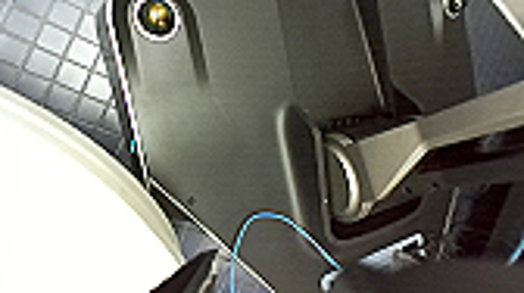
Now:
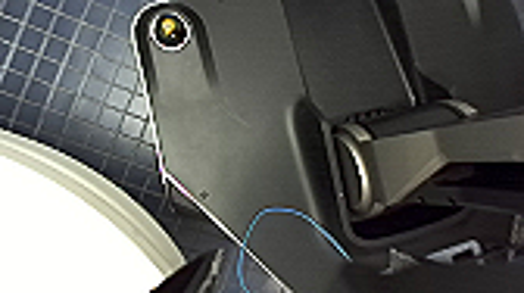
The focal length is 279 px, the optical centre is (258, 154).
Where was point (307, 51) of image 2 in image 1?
[294, 52]
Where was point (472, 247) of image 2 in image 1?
[417, 239]
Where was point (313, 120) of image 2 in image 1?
[304, 126]
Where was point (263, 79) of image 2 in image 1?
[255, 81]
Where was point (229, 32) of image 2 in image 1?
[222, 26]
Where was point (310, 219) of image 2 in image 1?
[295, 226]
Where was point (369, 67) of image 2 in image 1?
[349, 73]
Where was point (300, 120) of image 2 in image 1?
[290, 126]
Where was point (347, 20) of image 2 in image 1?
[333, 24]
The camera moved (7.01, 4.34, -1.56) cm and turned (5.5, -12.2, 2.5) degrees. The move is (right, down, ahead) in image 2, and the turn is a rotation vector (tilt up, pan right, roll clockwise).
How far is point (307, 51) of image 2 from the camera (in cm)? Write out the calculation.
Match in image 1: (294, 52)
Lens distortion: small
Corrected for the turn = (294, 52) rotated by (-5.5, 12.2, -2.5) degrees = (351, 74)
Parallax in x = 351 - 307 = 44 px
Pixels from centre = 351 - 258 = 93 px
Depth = (focal length * move right - pixels from centre * move ahead) / parallax = (279 * 7.01 - 93 * (-1.56)) / 44 = (1955.79 - (-145.08)) / 44 = 2100.87 / 44 = 47.7 cm
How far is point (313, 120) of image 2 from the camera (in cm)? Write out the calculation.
Match in image 1: (304, 126)
Lens distortion: small
Corrected for the turn = (304, 126) rotated by (-5.5, 12.2, -2.5) degrees = (367, 149)
Parallax in x = 367 - 313 = 54 px
Pixels from centre = 367 - 258 = 109 px
Depth = (focal length * move right - pixels from centre * move ahead) / parallax = (279 * 7.01 - 109 * (-1.56)) / 54 = (1955.79 - (-170.04)) / 54 = 2125.83 / 54 = 39.4 cm
